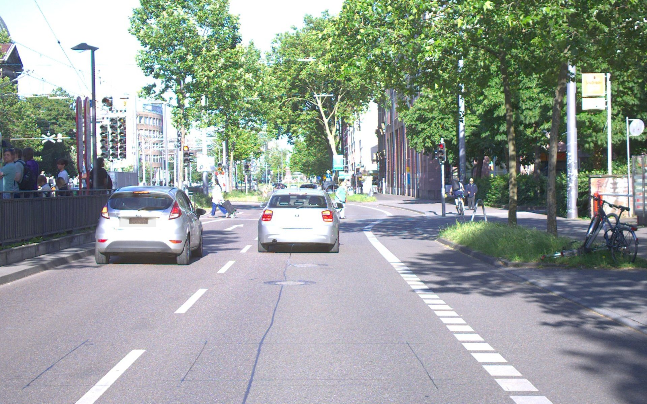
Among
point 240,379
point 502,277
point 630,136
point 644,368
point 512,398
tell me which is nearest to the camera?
point 512,398

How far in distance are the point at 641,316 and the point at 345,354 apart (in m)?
4.52

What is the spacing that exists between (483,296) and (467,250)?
10.9 m

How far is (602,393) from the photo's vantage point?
8.59 m

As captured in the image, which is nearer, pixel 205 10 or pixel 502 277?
pixel 502 277

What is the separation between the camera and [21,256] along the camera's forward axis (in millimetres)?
19254

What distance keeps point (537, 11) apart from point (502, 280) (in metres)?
9.73

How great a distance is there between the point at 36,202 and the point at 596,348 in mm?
12457

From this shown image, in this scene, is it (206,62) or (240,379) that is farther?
(206,62)

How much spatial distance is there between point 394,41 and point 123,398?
21.7 m

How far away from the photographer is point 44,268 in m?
18.9

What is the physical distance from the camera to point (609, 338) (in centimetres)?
1180

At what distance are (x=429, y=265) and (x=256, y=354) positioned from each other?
11759mm

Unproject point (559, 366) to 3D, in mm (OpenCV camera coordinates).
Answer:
(2057, 1444, 9952)

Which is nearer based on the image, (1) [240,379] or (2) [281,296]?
(1) [240,379]

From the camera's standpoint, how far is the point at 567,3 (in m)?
22.1

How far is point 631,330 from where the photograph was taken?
40.8 feet

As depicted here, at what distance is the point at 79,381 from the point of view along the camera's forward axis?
8.96 m

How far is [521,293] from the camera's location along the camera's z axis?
663 inches

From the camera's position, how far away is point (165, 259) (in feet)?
69.0

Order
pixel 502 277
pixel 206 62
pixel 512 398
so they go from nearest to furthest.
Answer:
1. pixel 512 398
2. pixel 502 277
3. pixel 206 62

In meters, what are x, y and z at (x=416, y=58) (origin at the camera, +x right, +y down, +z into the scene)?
(2.26, -3.29, 27.48)

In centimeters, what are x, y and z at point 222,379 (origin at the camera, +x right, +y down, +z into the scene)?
(-77, 142, 905)
